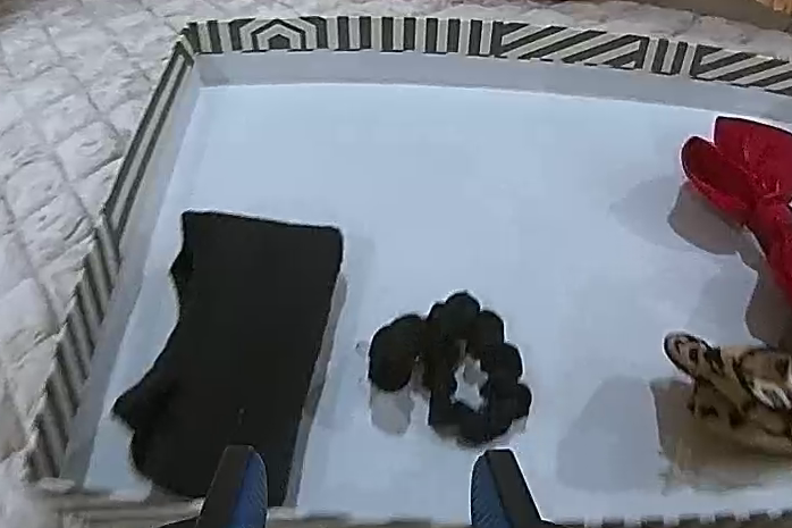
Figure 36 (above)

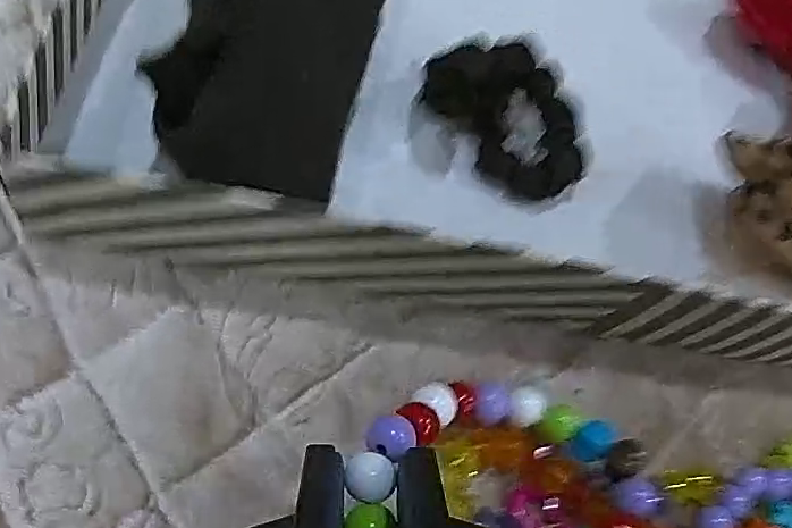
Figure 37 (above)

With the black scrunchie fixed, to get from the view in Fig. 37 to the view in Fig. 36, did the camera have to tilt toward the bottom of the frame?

no

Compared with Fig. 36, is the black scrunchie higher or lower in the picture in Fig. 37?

higher

